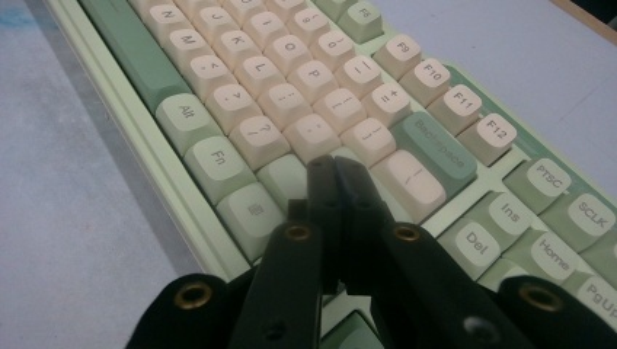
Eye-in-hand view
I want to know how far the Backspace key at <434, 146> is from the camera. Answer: It's 12.6 cm away.
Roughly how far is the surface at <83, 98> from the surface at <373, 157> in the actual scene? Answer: That's roughly 13.4 cm.
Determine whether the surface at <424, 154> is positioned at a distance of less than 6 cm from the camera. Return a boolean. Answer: False
